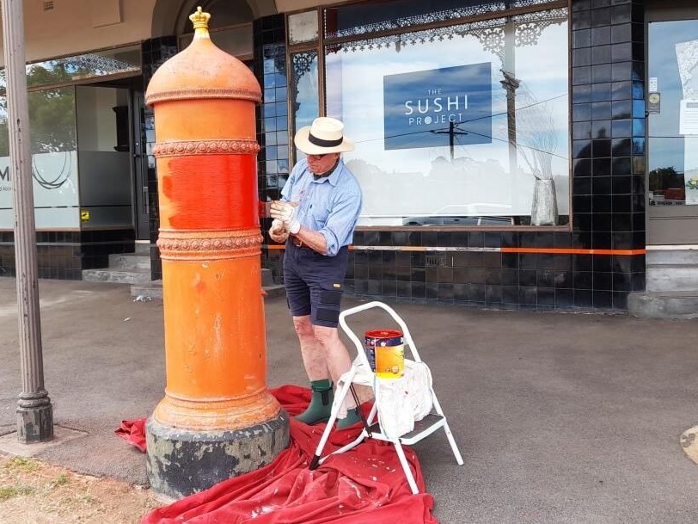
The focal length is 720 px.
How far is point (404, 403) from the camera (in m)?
3.36
